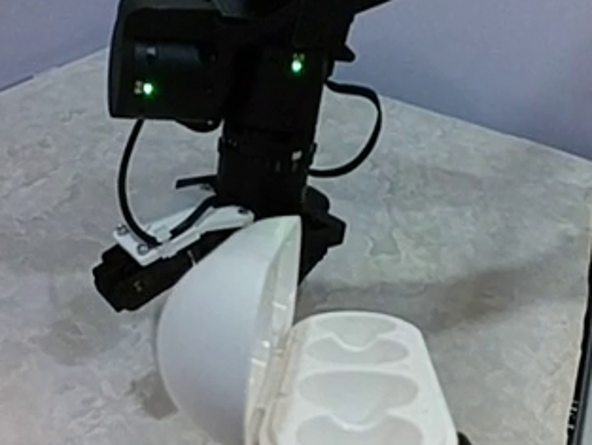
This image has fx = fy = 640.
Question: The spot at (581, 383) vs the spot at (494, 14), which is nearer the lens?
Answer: The spot at (581, 383)

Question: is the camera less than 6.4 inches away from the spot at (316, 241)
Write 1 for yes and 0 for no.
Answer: 0

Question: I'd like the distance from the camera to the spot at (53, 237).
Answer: ~20.9 inches

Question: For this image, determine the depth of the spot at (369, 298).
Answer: ~20.6 inches

